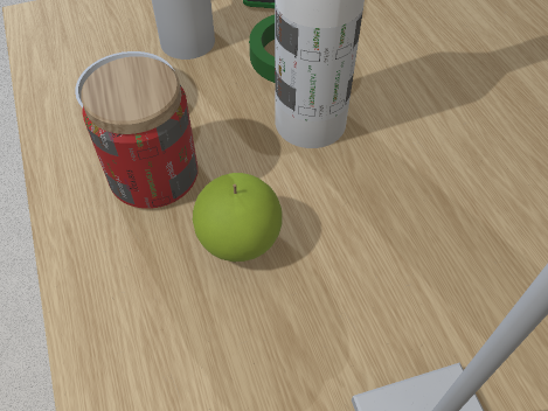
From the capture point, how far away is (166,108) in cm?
45.6

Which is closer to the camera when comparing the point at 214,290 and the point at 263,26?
the point at 214,290

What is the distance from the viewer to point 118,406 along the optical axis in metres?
0.435

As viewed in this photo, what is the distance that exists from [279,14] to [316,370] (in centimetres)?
29.5

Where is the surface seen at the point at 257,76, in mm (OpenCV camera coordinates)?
(-19, -148, 648)

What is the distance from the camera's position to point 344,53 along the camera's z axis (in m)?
0.492

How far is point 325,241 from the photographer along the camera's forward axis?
1.708 feet

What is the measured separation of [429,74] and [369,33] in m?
0.096

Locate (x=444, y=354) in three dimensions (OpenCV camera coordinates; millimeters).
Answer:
(137, 120, 459)

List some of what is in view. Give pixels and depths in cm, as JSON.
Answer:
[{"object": "jar", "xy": [140, 131], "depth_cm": 45.5}]

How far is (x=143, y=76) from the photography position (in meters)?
0.475

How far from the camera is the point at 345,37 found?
47.9 cm

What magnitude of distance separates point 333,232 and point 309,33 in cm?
18.0

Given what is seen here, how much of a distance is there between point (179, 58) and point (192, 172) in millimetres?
194

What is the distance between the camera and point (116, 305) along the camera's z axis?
0.484m

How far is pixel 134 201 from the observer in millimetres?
527
